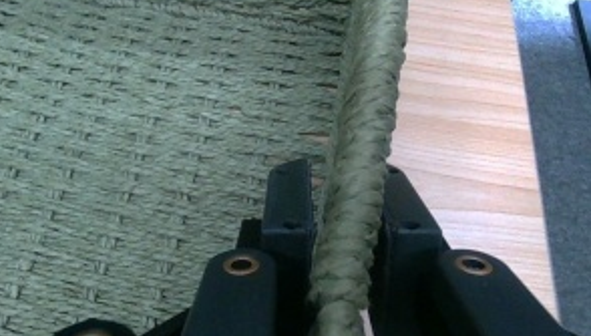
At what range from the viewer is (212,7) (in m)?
0.213

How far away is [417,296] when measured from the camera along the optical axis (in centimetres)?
7.8

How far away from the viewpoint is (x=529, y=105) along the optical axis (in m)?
1.021

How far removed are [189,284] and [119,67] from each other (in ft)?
0.348

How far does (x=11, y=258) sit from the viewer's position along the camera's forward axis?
6.16 inches

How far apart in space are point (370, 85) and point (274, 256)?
0.039 meters

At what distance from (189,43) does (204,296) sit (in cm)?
16.4

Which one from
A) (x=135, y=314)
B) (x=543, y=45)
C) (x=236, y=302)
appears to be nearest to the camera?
(x=236, y=302)

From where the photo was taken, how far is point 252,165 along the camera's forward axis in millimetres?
175

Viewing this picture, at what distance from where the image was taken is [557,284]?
0.816 m

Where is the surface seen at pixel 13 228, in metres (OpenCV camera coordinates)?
(-0.107, 0.023, 0.162)

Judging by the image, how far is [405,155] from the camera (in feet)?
0.672

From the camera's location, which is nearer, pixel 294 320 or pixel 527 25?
pixel 294 320

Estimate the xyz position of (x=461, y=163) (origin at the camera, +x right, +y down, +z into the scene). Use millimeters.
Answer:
(77, -2, 205)

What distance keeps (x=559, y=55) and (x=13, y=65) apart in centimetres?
122.9

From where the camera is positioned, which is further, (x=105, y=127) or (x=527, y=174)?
(x=527, y=174)

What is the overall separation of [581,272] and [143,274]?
36.23 inches

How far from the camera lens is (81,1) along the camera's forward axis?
0.704 ft

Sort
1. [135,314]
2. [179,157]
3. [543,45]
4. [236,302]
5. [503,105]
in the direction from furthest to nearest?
[543,45]
[503,105]
[179,157]
[135,314]
[236,302]

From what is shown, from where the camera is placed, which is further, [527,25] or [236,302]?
[527,25]

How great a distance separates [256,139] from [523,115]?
0.452 ft

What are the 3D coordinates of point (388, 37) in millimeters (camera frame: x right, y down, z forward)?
(20, -28, 94)

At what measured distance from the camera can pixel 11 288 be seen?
149 mm
